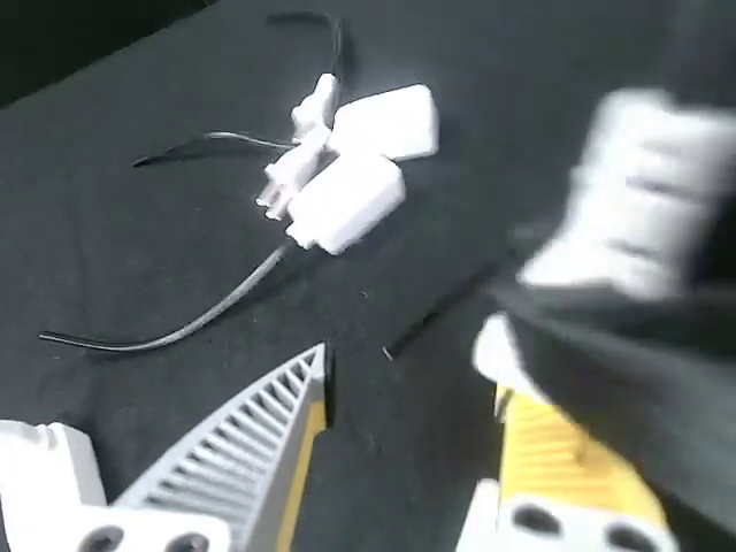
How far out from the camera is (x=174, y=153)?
0.333 m

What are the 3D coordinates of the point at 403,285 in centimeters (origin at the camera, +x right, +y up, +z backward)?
(2.2, -0.8, -24.1)

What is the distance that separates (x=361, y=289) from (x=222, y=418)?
0.494 ft

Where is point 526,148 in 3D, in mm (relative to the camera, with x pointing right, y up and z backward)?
(88, 62, -271)

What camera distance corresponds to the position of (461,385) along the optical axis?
0.688 feet

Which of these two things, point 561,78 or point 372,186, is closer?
point 372,186

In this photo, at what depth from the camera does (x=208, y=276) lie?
270 mm

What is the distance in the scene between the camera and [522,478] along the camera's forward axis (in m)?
0.081

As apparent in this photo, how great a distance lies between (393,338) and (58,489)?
0.143 metres

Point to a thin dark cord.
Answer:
(177, 335)

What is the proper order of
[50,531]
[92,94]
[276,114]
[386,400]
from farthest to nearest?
[92,94] → [276,114] → [386,400] → [50,531]

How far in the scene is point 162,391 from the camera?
238 mm

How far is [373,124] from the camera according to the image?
27.9 cm

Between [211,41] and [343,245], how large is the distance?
0.242 m

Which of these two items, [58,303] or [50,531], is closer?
[50,531]

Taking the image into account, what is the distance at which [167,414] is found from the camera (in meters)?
0.231

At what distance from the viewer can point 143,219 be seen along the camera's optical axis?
30.6 cm

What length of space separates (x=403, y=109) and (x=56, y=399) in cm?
22.3
